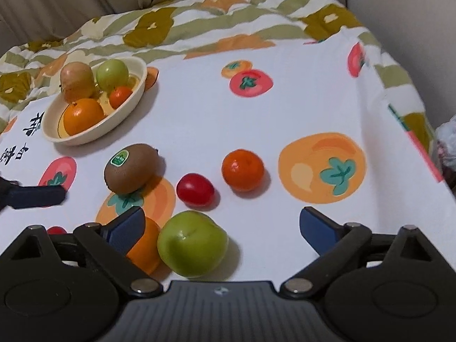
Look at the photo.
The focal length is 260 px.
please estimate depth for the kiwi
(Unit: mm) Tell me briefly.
Roughly 253 millimetres.
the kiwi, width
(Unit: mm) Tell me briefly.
Just about 46 millimetres.
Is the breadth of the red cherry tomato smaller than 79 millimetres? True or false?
true
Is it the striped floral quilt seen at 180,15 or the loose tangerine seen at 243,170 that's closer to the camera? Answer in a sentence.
That's the loose tangerine.
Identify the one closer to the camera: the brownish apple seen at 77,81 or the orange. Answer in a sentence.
Pretty sure it's the orange.
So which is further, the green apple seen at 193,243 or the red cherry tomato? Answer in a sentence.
The red cherry tomato is farther.
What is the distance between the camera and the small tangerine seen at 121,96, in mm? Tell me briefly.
About 347 millimetres from the camera.
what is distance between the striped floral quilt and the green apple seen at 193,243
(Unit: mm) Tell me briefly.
Roughly 935 millimetres in a straight line.
